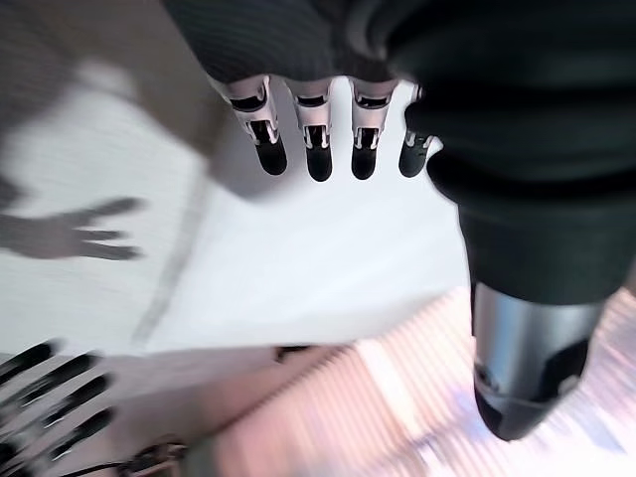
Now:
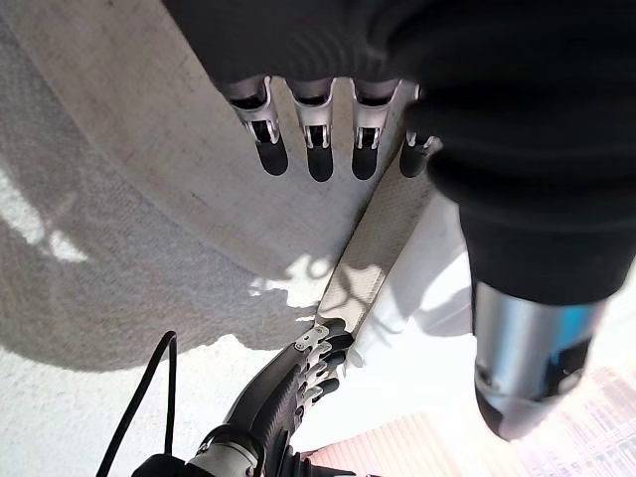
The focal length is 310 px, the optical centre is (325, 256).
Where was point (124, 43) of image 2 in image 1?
out of view
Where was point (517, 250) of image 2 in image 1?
on the gripper
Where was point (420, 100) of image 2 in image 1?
on the gripper
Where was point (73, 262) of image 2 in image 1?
out of view
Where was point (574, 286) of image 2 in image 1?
on the gripper
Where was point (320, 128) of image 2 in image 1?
on the gripper
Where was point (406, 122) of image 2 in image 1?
on the gripper
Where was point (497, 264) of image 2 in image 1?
on the gripper
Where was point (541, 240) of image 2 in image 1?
on the gripper
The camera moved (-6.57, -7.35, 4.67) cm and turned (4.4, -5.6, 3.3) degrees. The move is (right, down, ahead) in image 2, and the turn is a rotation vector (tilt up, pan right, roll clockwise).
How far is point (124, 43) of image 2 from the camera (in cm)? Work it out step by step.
Match in image 1: out of view, so can't triangulate
Depth by eye ≈ 18.9 cm
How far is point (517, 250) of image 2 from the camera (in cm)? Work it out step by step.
Match in image 1: it moves with the camera, so can't triangulate
Depth by eye ≈ 6.4 cm
